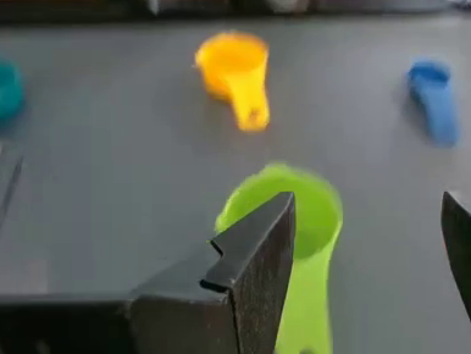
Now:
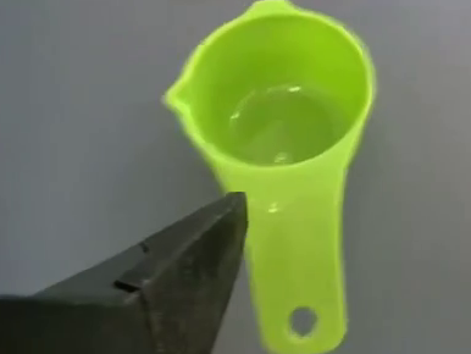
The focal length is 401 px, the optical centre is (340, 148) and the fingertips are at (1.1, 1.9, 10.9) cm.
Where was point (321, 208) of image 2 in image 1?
[317, 286]
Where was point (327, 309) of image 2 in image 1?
[321, 351]
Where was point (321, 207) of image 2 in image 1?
[317, 285]
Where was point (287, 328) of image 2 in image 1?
out of view
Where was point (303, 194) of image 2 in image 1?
[304, 278]
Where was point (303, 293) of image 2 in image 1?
[307, 335]
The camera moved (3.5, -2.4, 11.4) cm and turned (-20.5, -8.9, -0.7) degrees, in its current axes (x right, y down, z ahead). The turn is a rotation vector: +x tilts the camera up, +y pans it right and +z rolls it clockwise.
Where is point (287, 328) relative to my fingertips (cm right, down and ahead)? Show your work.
In image 1: out of view, so can't triangulate
Estimated depth ≈ 14.1 cm
Right of the camera = (x − centre x) × depth / focal length = (287 − 340) × 14.1 / 401 = -1.9 cm
Down from the camera = (y − centre y) × depth / focal length = (328 − 148) × 14.1 / 401 = 6.3 cm
Offset = (right, down, depth) − fingertips = (-1.9, 6.3, 14.1) − (1.1, 1.9, 10.9) = (-3.0, 4.4, 3.2) cm
Would closing now pinch that exact spot? no
